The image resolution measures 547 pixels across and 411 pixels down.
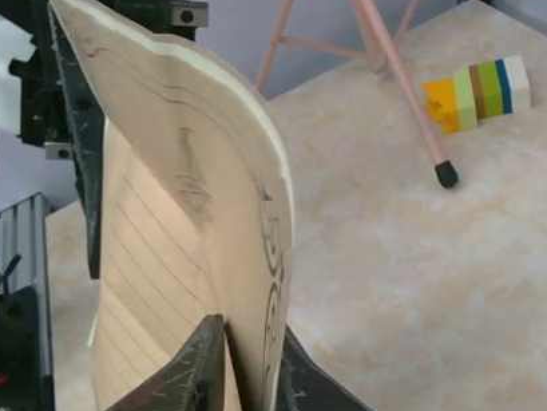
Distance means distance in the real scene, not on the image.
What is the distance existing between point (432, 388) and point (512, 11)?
24.03 inches

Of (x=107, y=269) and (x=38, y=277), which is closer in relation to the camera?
(x=107, y=269)

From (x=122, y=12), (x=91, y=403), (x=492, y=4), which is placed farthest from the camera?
(x=492, y=4)

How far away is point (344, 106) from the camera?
781 millimetres

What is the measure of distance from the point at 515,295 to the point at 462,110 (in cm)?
24.1

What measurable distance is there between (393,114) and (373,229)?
192 mm

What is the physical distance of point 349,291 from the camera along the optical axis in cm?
56.2

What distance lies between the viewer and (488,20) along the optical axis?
817 millimetres

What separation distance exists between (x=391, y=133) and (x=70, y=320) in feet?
1.45

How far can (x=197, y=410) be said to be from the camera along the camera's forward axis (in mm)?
86

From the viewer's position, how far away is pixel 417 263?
0.56 meters

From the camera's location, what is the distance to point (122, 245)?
215 mm

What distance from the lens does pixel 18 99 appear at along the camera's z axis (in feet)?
1.21

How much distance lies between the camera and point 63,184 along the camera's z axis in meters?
0.90

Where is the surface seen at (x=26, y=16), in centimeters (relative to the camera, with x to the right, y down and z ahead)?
(-14.8, -11.2, 34.8)

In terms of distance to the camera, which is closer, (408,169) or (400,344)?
(400,344)

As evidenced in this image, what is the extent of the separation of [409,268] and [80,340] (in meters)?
0.37

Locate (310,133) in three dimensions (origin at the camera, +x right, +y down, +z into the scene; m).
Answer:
(0.048, -0.093, 0.765)

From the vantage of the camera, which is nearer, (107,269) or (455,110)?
(107,269)

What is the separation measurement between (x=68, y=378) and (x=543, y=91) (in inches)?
24.32

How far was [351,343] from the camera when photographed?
0.52 m

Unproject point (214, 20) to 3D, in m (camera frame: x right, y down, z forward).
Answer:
(-0.082, -0.253, 0.817)

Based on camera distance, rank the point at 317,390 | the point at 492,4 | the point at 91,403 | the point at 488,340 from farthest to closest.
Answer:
1. the point at 492,4
2. the point at 91,403
3. the point at 488,340
4. the point at 317,390
